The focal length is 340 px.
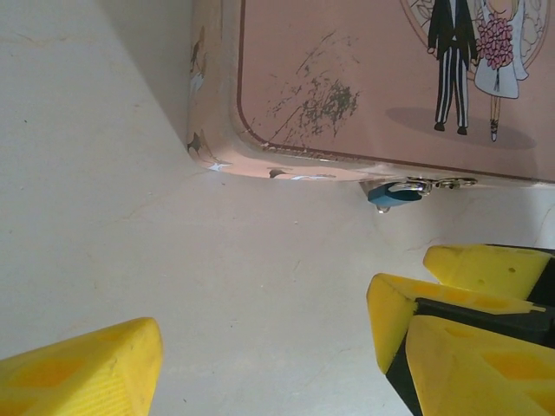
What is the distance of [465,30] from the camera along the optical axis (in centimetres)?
15.8

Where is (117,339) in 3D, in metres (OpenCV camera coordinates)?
(-0.037, 0.030, 0.078)

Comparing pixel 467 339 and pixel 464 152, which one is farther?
pixel 464 152

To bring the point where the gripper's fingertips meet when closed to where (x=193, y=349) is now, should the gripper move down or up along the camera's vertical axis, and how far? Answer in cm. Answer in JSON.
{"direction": "down", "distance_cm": 4.5}

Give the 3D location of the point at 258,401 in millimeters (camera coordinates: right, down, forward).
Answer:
(-12, 120, 208)

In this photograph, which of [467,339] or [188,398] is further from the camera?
[188,398]

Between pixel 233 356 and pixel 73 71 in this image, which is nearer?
pixel 73 71

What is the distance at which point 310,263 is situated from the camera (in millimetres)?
222

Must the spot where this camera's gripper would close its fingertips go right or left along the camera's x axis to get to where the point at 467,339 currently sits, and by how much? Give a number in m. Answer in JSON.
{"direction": "right", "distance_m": 0.041}

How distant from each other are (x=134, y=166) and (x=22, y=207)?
52 millimetres

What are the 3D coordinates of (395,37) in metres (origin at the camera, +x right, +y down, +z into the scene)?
(0.049, -0.071, 0.142)

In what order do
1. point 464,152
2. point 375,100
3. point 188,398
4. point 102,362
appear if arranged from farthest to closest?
1. point 188,398
2. point 464,152
3. point 375,100
4. point 102,362

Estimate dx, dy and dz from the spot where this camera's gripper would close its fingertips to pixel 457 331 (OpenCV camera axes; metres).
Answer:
(0.041, -0.005, -0.013)

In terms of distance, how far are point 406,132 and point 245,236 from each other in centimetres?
10.6

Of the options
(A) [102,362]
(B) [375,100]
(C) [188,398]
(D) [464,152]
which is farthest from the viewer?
(C) [188,398]

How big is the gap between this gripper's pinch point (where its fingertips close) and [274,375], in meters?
0.139

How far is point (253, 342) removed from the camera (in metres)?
0.206

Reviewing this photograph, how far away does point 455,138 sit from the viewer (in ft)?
0.510

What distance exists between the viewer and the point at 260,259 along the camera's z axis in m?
0.207

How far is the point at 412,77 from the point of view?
0.145 metres

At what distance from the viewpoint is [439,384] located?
0.077m

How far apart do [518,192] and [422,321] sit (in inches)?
12.03

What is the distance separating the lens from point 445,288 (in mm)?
138

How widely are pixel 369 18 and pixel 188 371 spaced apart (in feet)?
0.645

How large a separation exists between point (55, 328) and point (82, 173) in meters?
0.075

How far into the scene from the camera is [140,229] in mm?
177

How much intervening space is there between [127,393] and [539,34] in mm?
248
